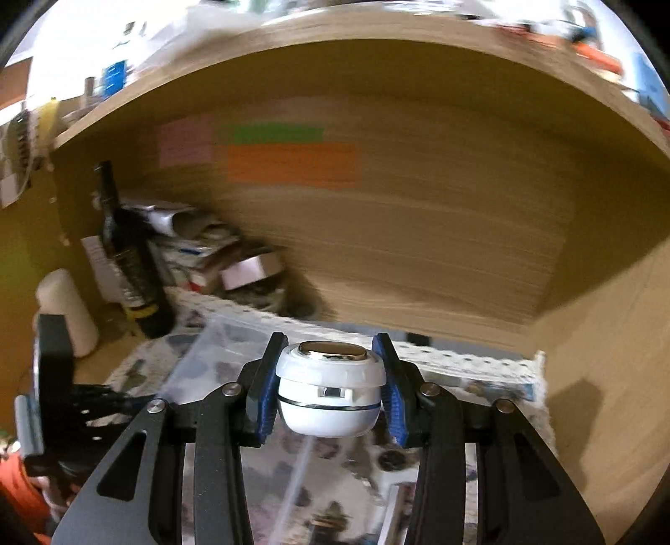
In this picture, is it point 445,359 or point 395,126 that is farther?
point 445,359

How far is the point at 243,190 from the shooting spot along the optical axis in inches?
14.88

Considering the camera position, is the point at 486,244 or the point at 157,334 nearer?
the point at 486,244

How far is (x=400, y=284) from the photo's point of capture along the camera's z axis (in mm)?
379

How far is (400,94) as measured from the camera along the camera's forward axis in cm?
22.9

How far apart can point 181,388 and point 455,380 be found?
0.370 m

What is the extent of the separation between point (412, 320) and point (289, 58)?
39.5cm

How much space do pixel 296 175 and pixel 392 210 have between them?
0.141 meters

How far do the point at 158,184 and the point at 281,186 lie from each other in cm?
29.4

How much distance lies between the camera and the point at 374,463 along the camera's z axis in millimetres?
221

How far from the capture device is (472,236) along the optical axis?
12.00 inches

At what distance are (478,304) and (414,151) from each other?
0.798ft

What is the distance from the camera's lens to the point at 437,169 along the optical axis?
27.8 cm

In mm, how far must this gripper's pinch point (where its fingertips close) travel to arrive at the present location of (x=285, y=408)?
47

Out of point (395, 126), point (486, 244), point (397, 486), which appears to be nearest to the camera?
point (397, 486)

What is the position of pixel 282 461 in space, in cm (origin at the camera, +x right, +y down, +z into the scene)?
(-4.9, 19.5, 22.1)

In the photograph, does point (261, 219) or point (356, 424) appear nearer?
point (356, 424)

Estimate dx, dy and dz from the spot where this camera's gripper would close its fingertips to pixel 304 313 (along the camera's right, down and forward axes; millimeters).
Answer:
(-40, 21, 281)

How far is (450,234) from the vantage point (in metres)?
0.315

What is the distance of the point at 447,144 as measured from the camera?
0.836 feet

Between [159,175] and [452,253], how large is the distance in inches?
21.50

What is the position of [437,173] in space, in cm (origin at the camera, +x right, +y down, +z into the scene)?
(13.4, -12.8, 28.0)

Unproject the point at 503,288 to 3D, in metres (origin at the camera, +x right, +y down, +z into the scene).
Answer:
(0.262, 0.016, 0.321)

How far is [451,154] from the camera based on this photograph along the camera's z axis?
0.260 meters

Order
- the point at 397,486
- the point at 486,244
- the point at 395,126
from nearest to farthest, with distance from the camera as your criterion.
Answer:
1. the point at 397,486
2. the point at 395,126
3. the point at 486,244

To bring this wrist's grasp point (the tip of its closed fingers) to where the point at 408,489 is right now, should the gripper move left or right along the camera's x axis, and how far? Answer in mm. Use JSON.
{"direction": "right", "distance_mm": 82}

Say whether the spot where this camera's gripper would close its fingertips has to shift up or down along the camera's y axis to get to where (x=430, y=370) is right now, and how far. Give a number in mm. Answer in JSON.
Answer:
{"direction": "down", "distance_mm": 91}
